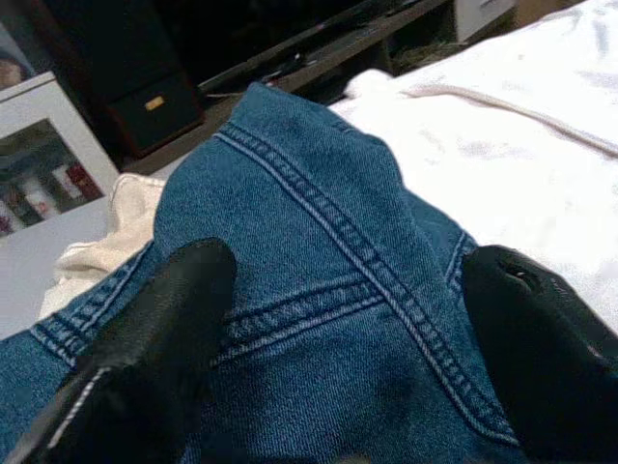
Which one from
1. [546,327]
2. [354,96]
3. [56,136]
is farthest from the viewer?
[56,136]

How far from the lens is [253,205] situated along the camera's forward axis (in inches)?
4.98

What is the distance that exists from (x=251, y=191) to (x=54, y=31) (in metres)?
1.090

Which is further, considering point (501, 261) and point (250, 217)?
point (250, 217)

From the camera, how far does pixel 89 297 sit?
0.129 m

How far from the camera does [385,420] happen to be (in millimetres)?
100

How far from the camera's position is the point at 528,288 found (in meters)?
0.076

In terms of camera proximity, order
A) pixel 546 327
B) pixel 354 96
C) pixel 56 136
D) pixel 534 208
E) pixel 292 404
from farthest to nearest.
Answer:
pixel 56 136
pixel 354 96
pixel 534 208
pixel 292 404
pixel 546 327

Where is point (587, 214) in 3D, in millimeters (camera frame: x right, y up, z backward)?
(165, 10, -234)

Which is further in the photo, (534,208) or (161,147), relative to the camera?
(161,147)

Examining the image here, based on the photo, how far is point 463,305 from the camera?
11.3 centimetres

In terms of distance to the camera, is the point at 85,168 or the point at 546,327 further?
the point at 85,168

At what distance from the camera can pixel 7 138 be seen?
88.1cm

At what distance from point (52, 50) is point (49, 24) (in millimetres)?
141

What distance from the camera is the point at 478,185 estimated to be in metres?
0.285

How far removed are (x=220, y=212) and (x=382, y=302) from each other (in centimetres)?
5.8

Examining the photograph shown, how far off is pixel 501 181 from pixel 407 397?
0.226 meters

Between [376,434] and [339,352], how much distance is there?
0.022 meters

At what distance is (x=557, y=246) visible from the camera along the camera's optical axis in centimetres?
21.9

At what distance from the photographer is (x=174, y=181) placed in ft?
0.451

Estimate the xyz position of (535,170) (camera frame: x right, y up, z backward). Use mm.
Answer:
(159, 44, -279)

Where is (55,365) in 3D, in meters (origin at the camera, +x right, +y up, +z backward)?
(-0.073, -0.038, -0.110)

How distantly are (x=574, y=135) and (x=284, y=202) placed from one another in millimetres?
265
